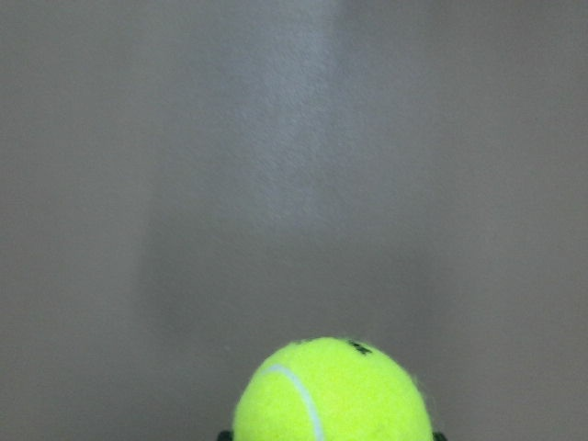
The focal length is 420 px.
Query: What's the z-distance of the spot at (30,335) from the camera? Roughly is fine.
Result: 9 inches
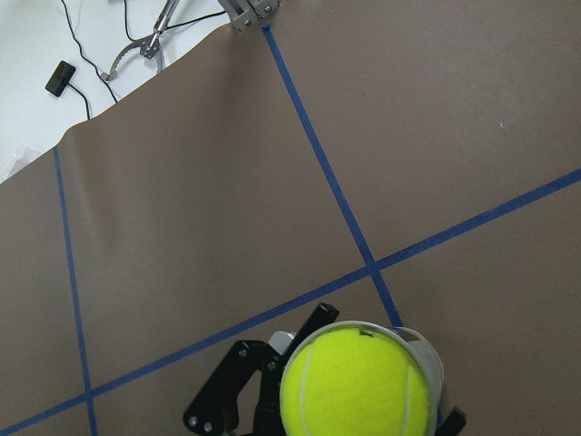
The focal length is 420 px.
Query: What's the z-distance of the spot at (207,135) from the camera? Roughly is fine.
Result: 22 inches
